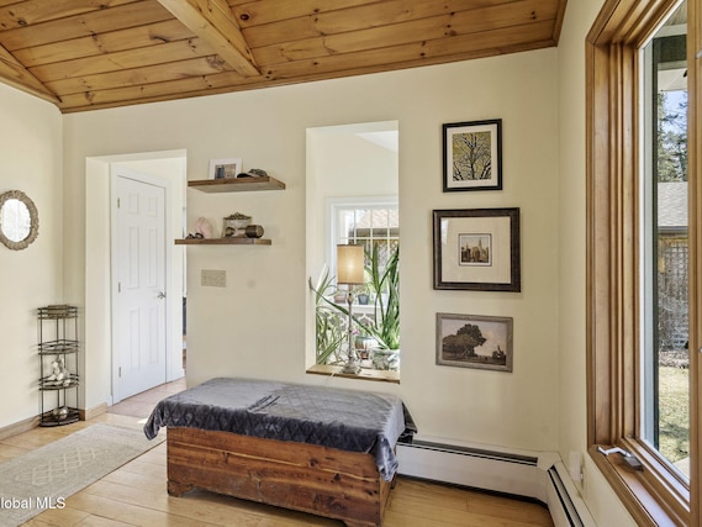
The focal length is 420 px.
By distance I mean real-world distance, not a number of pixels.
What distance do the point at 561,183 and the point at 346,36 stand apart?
4.79ft

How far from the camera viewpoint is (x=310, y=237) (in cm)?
280

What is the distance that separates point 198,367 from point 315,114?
6.40 feet

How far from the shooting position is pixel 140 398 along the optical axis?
12.7ft

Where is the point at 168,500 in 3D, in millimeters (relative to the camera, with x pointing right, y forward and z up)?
(-991, 2227, -1284)

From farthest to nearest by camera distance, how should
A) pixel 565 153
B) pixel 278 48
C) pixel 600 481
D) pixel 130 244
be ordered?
pixel 130 244 → pixel 278 48 → pixel 565 153 → pixel 600 481

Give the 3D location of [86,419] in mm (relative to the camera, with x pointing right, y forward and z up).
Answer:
(-2129, 3286, -1253)

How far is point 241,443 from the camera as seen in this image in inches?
85.1

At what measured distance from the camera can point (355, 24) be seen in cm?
235

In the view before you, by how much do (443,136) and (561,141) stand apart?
622 mm

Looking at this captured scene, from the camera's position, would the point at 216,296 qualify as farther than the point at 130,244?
No

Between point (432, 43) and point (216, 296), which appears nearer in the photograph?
point (432, 43)

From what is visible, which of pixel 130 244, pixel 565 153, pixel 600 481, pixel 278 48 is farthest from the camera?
pixel 130 244

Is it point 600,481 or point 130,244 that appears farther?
point 130,244

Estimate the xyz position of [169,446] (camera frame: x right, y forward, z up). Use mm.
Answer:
(-1009, 2285, -1015)

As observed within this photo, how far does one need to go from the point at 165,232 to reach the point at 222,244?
1.85m

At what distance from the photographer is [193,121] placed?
300cm

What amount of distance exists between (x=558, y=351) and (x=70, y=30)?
3529mm

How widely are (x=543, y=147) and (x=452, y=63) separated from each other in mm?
720

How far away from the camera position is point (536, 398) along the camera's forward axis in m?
2.36

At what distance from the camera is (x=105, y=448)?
2792 millimetres

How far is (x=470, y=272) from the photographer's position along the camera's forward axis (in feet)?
8.01

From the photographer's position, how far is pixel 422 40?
240cm
